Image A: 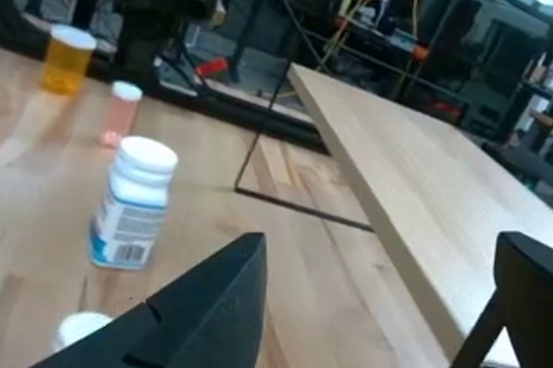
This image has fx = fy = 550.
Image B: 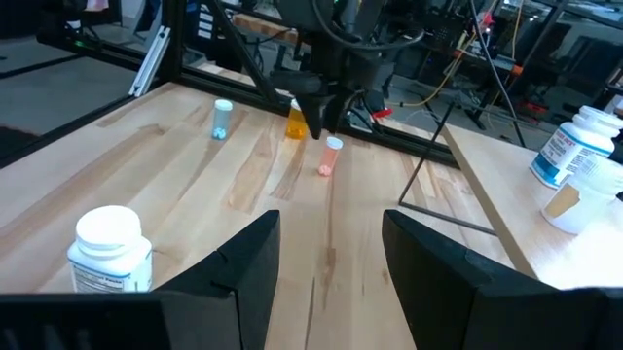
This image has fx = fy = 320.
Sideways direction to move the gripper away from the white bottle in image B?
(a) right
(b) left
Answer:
a
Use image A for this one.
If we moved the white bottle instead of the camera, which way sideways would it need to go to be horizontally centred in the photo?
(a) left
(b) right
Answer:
b
